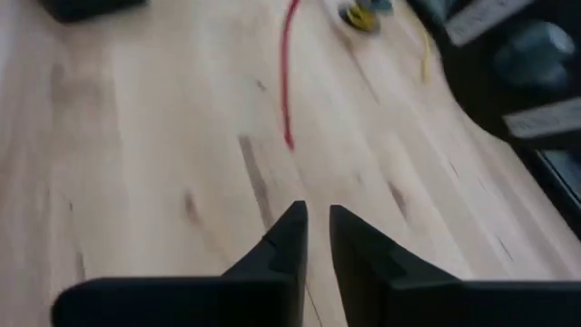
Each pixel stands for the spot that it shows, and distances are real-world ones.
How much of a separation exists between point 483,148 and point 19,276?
45.1cm

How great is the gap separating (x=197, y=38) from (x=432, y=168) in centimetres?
28.4

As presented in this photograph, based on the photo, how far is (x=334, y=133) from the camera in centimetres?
29.8

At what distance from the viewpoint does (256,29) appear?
34.0 cm

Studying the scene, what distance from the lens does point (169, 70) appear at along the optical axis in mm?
271

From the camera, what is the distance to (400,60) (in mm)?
406

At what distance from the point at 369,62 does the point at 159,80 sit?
0.256m

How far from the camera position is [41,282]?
0.168m

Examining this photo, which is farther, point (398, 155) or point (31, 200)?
point (398, 155)

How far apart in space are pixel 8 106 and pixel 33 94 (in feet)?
0.057

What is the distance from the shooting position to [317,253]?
0.229m

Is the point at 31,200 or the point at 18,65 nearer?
the point at 31,200

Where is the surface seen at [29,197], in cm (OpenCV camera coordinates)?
(-16.8, 2.1, 18.6)

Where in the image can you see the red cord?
(285, 83)

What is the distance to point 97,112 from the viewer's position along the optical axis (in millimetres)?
229

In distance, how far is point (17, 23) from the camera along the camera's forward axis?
0.804 feet

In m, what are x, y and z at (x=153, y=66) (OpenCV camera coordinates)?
(-0.126, -0.090, 0.268)

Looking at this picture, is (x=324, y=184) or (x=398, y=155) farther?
(x=398, y=155)
